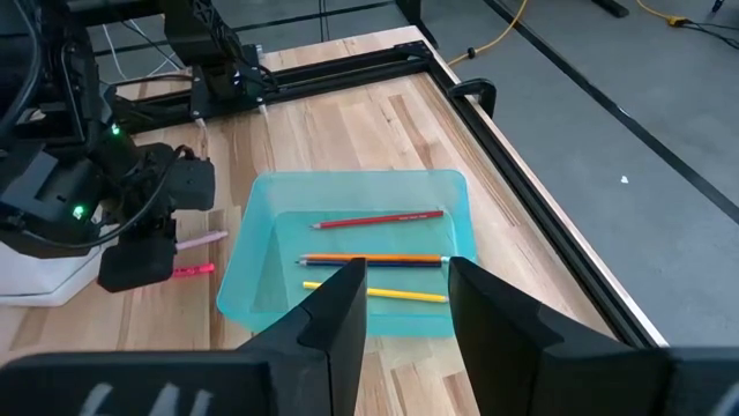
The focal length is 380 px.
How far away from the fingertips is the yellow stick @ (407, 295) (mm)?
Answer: 323 millimeters
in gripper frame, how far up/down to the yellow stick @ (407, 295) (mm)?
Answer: 183 millimeters down
